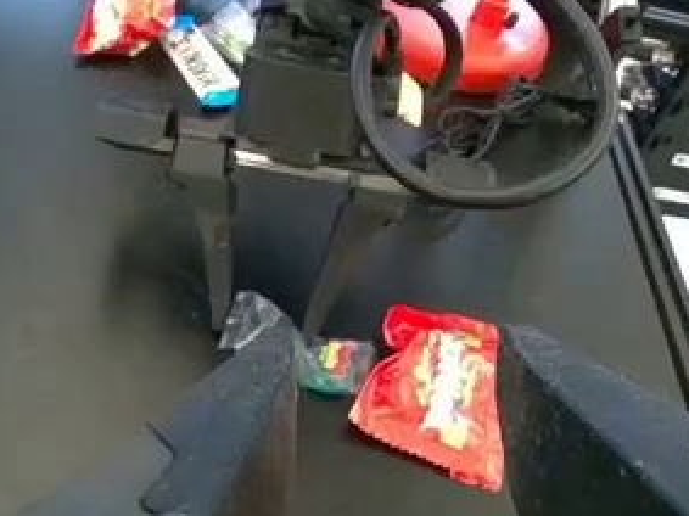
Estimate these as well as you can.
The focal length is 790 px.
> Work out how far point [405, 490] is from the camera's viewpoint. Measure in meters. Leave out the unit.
0.337
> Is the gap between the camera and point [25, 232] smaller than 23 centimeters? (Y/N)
N.
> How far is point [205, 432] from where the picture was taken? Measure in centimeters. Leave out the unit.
7.1
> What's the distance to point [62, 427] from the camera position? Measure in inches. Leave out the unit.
12.6
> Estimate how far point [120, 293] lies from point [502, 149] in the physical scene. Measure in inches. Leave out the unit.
10.7
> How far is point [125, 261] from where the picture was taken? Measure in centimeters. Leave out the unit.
38.5
